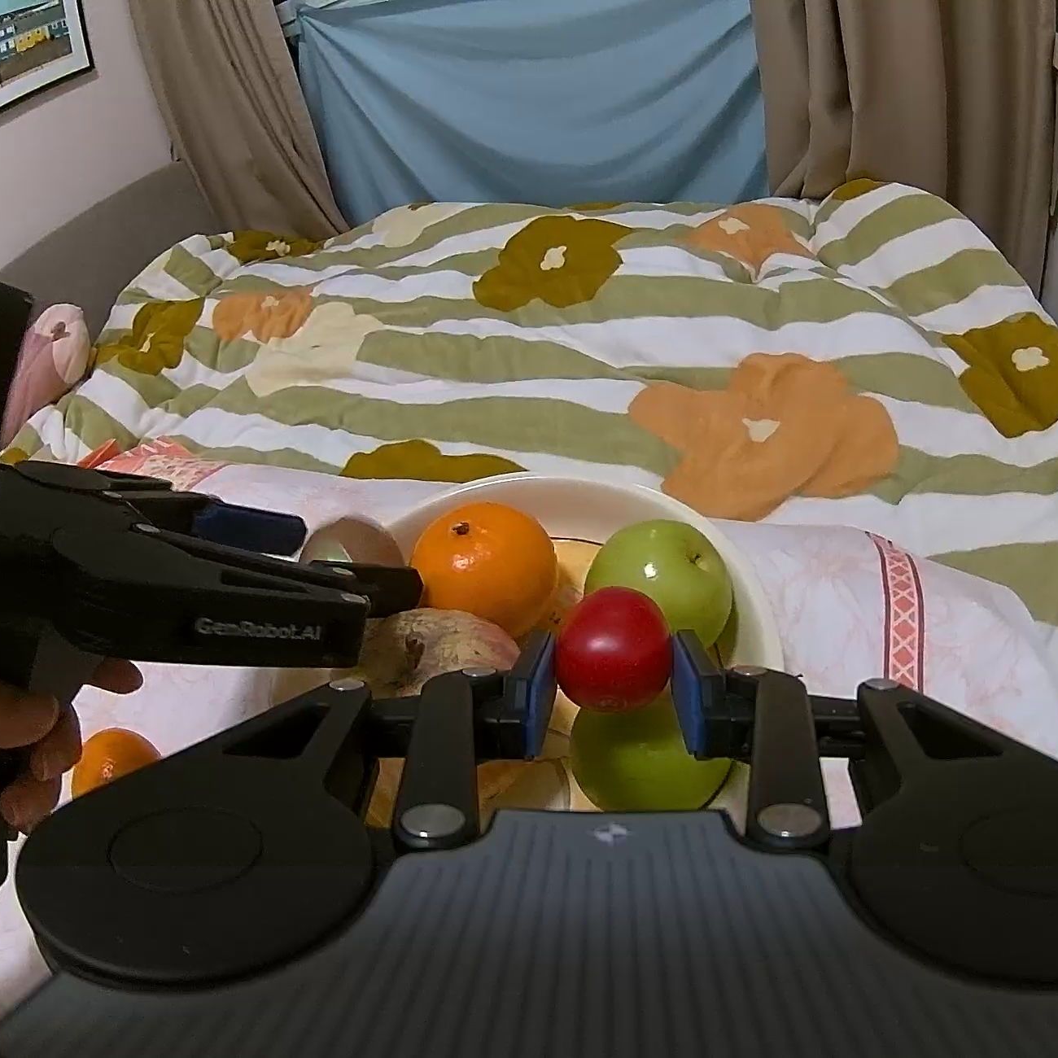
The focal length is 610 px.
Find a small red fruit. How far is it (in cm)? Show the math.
Location: (615, 640)
Opposite edges: (613, 587), (613, 711)
Size in the image = 711 - 587 = 124 px
Physical size ≈ 2.9 cm
Distance = focal length * physical size / size in the image = 610 * 2.9 / 124 = 14.3 cm
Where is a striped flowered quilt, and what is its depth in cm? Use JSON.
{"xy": [845, 358], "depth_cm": 64.0}
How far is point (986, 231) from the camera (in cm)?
101.4
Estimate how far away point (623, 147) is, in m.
1.246
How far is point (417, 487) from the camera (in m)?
0.368
